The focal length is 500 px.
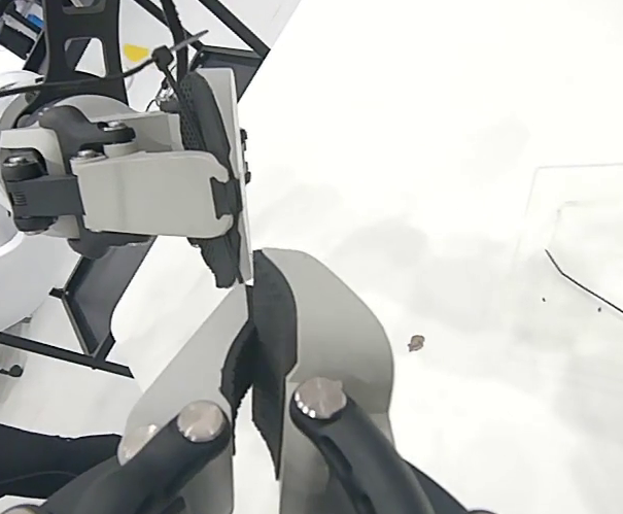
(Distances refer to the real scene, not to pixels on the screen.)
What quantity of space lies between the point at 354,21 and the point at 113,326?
0.462 m

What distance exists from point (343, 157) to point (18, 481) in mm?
767

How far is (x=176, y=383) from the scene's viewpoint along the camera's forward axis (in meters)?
0.097

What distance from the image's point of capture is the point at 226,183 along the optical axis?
0.117m

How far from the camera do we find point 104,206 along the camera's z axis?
133mm

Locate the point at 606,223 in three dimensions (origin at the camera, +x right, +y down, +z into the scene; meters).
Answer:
(0.176, -0.019, 0.312)

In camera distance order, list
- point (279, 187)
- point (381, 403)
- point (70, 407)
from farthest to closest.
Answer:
point (70, 407) → point (279, 187) → point (381, 403)

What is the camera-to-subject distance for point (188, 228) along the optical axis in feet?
0.400

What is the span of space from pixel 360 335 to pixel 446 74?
0.385 metres

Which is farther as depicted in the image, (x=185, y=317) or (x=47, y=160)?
(x=185, y=317)

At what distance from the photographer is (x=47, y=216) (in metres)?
0.152

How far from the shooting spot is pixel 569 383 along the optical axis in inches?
11.52

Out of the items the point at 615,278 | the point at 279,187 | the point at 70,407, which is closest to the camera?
the point at 615,278

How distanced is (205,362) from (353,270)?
327mm

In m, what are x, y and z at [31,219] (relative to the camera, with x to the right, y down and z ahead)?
(-0.091, -0.011, 0.154)

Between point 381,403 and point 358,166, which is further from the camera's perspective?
point 358,166

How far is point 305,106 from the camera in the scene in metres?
0.539

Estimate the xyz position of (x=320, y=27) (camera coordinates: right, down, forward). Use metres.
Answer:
(0.007, -0.257, 0.565)

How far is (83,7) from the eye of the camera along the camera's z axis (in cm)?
21.2

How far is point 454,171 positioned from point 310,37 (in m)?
0.278

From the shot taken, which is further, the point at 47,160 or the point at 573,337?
the point at 573,337

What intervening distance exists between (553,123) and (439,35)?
152 millimetres

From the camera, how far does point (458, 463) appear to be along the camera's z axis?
12.41 inches
